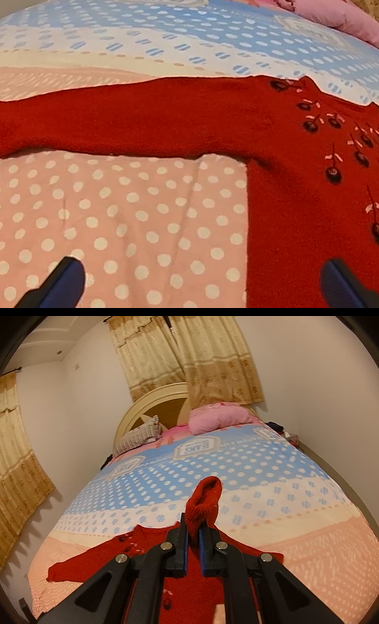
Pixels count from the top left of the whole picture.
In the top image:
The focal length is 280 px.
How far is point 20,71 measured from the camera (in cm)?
37.2

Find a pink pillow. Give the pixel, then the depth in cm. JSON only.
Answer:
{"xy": [333, 7], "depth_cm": 109.5}

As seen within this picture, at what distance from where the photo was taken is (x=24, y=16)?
2.151ft

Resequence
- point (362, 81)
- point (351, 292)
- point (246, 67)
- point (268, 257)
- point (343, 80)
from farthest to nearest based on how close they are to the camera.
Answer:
point (362, 81), point (343, 80), point (246, 67), point (268, 257), point (351, 292)

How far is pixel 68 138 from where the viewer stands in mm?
248

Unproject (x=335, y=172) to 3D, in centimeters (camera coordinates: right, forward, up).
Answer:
(14.8, 25.9, -1.6)

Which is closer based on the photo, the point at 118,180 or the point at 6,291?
the point at 6,291

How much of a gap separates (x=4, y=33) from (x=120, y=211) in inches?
23.92

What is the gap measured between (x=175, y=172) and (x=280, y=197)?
0.306 feet

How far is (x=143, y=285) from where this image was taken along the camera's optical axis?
159mm

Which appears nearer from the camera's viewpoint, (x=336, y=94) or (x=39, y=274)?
(x=39, y=274)

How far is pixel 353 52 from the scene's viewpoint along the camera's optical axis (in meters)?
0.812

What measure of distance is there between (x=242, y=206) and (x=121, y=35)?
42.8cm

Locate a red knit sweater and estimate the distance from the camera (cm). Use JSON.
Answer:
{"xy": [338, 233], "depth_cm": 19.9}

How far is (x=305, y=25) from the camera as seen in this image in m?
0.982

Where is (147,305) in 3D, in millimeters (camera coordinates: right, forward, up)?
(-26, 149, -89)

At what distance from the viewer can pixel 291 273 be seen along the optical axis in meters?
0.171

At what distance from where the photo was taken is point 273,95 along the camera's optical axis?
38.0 cm

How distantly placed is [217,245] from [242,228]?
2.6cm

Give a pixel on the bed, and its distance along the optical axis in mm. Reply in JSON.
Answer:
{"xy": [23, 256], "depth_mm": 160}
